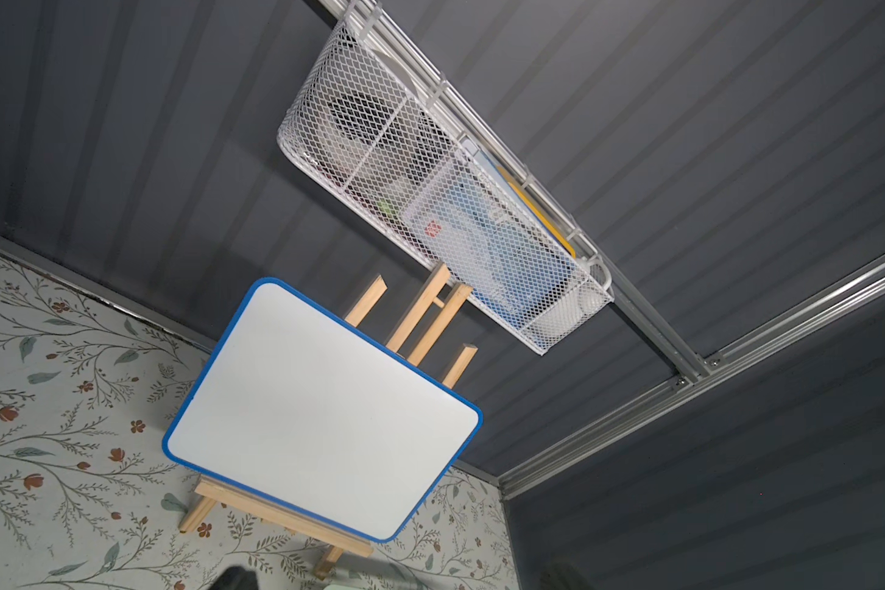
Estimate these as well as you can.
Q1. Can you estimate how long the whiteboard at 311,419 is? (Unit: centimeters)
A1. 29.6 cm

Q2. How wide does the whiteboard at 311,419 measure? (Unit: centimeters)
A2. 20.8 cm

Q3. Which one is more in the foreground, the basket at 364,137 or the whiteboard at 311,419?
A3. The basket

